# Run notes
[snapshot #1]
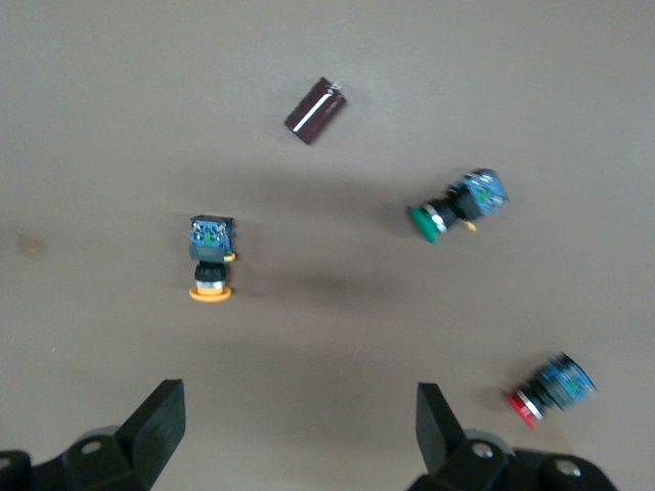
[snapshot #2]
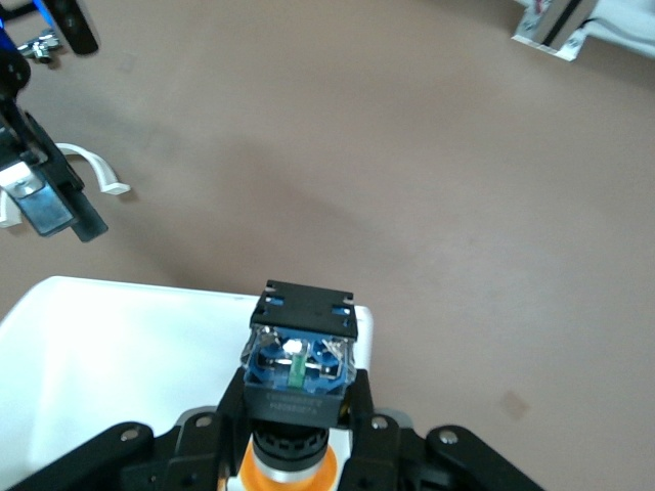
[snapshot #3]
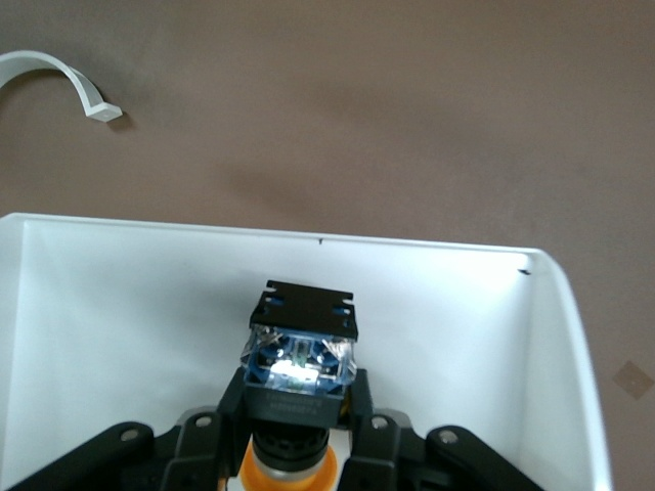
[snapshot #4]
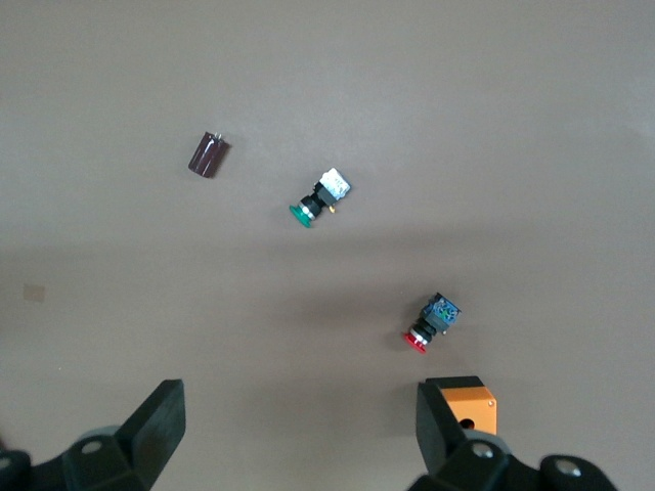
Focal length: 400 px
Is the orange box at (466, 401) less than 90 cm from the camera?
Yes

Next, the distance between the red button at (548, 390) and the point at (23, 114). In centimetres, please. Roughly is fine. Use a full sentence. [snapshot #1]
The vector from the red button at (548, 390) to the point at (23, 114) has a length of 57 cm.

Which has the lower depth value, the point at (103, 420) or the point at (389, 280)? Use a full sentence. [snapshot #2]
Of the point at (389, 280) and the point at (103, 420), the one nearer the lens is the point at (103, 420).

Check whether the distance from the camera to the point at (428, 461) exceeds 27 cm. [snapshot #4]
No

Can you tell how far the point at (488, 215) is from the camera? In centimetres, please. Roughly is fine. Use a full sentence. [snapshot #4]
The point at (488, 215) appears at a camera distance of 52 cm.

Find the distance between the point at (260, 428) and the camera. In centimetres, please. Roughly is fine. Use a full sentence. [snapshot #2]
The photo places the point at (260, 428) at a depth of 14 cm.

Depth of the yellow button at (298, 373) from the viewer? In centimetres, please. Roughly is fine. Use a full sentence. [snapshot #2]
From where the picture was taken, the yellow button at (298, 373) is about 13 cm away.

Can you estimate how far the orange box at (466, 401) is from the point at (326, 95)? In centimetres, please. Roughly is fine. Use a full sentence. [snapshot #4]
The orange box at (466, 401) lies at a distance from the point at (326, 95) of about 43 cm.

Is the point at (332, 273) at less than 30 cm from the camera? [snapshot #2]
No

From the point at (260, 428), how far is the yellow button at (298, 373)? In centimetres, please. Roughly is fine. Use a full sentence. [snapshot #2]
The point at (260, 428) and the yellow button at (298, 373) are 3 cm apart.

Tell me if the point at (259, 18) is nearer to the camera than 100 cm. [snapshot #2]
Yes

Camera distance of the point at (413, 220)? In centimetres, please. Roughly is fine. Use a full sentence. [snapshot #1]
The range from the camera to the point at (413, 220) is 38 cm.

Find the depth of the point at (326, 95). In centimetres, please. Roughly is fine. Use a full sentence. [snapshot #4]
The point at (326, 95) has a depth from the camera of 50 cm.

